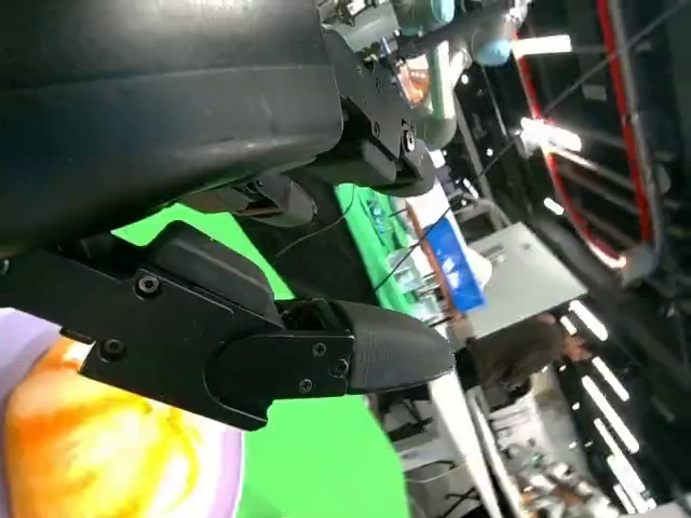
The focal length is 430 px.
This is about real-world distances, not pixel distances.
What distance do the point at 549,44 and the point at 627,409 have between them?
4.480 metres

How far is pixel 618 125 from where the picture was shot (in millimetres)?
4758

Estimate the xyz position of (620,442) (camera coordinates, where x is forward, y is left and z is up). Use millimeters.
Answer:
(4830, -3090, -2110)

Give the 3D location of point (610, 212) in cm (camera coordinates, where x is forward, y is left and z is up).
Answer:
(549.8, -337.8, 63.5)

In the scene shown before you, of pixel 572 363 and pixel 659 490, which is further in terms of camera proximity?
pixel 572 363

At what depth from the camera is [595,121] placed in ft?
16.675

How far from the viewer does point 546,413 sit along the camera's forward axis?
5.019m

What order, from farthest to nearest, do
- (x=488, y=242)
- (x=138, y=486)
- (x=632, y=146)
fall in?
(x=632, y=146) → (x=488, y=242) → (x=138, y=486)

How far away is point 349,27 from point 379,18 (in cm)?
10.5

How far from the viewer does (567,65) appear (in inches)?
200.07

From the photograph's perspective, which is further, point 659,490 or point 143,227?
point 659,490

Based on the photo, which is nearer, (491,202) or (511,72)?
(511,72)

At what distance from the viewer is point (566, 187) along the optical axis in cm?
595.7

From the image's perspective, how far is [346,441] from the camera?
0.522m

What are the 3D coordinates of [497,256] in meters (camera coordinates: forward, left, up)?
(1.575, -0.539, 0.016)

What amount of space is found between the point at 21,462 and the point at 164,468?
59mm

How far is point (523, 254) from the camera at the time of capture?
1526 millimetres

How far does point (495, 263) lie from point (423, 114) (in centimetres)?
59.5

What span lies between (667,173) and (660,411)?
106.97 inches

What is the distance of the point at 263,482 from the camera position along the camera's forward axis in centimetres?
33.8

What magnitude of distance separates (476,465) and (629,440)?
467.8 cm

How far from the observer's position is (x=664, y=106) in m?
3.777

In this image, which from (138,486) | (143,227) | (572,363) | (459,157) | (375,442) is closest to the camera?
(138,486)
